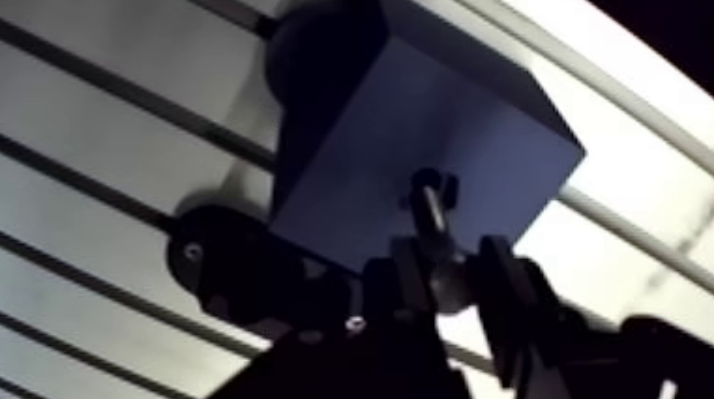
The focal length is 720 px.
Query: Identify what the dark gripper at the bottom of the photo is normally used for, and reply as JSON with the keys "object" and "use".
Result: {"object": "gripper", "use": "grasping and holding objects"}
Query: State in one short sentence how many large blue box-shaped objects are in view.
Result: There is one large blue box-shaped object in view.
Query: The blue block at (413, 143) — depth (millimeters)?
Result: That's 215 millimetres.
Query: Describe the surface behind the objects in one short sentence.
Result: It is a pale, light-coloured surface crossed by parallel dark grooves or slats.
Query: Check whether the spot at (214, 255) lies at a greater depth than the surface at (130, 8).
Result: Yes.
